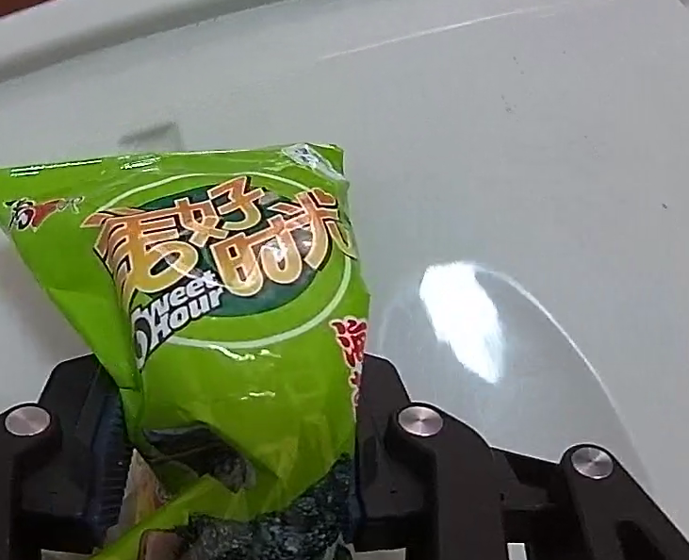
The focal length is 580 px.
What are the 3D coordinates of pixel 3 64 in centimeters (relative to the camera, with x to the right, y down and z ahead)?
(-11.4, -7.0, 16.1)

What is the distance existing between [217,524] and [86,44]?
0.162 metres

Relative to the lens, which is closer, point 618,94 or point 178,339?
point 178,339

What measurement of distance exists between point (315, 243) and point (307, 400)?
26mm

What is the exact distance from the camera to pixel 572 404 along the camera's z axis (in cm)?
13.4

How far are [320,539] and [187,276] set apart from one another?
44mm

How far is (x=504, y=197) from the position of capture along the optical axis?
0.156m

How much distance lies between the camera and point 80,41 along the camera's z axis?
167 mm

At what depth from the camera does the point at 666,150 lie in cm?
16.7

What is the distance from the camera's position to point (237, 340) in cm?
8.2

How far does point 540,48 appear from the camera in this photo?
7.09 inches

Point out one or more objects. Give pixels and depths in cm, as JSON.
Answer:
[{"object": "white plastic lid", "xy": [600, 176], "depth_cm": 16.1}, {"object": "green snack bag", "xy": [223, 308], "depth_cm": 8.4}]

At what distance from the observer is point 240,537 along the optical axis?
0.244 feet

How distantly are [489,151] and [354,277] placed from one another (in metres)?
0.087

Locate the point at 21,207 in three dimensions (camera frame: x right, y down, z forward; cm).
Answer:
(-6.0, -1.2, 9.7)

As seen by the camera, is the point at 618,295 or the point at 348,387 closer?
the point at 348,387

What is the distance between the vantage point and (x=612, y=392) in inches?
5.34

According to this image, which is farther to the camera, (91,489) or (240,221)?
(240,221)
